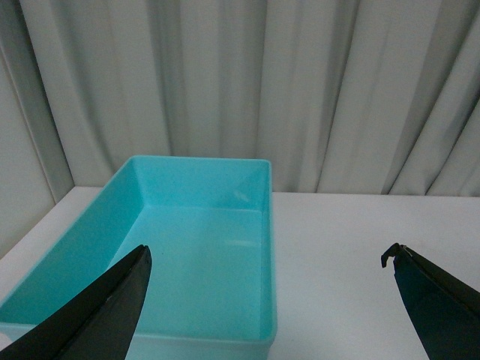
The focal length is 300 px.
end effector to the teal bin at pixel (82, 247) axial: 203 mm
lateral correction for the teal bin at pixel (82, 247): Left
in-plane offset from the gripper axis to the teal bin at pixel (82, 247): Left by 203 mm / down by 183 mm
